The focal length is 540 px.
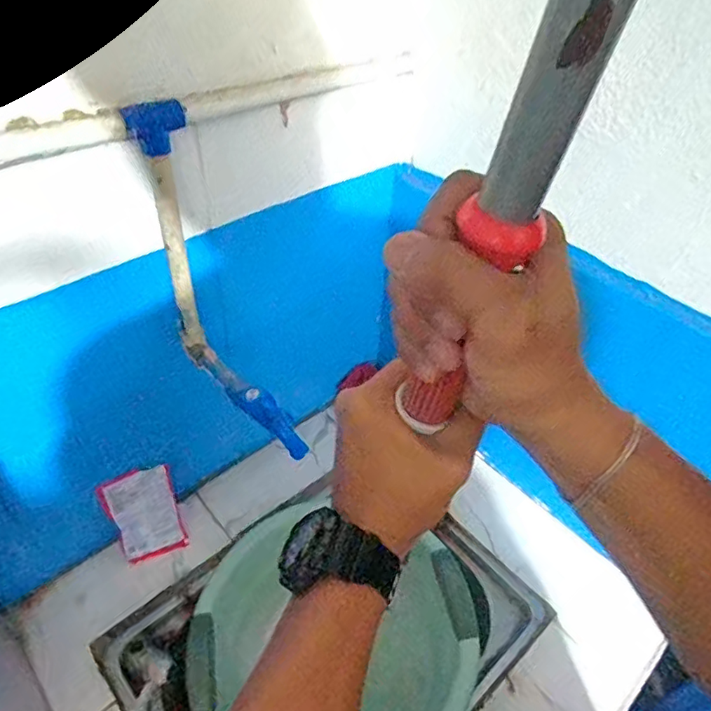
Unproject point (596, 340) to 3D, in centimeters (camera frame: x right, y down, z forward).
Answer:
(28.5, -1.8, 64.4)

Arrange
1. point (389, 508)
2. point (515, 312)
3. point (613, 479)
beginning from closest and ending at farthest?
point (515, 312)
point (613, 479)
point (389, 508)

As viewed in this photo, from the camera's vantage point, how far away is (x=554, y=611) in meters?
0.74

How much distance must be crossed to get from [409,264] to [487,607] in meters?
0.65

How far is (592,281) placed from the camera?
2.006 ft

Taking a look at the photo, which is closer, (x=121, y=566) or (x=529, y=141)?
(x=529, y=141)

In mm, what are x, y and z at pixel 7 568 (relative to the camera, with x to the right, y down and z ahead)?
(-406, 248, 634)

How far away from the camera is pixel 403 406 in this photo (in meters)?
0.31

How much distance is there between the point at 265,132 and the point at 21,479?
18.55 inches

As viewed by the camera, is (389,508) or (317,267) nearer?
(389,508)

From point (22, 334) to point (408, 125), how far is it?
0.54 metres

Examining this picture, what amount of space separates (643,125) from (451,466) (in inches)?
16.27

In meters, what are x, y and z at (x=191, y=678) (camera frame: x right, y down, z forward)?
(-0.194, 0.383, 0.646)

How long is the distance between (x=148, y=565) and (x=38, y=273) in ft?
1.43

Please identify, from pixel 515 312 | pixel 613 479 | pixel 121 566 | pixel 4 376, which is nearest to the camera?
pixel 515 312

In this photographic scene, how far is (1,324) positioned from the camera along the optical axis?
1.697 feet

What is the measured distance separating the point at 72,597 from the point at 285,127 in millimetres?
642

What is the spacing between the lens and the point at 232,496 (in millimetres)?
833

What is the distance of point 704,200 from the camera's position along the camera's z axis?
20.22 inches

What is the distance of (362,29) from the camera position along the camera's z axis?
0.70 m

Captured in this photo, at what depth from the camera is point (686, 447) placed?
2.043 ft

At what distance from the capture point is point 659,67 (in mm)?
482

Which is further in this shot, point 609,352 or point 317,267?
point 317,267
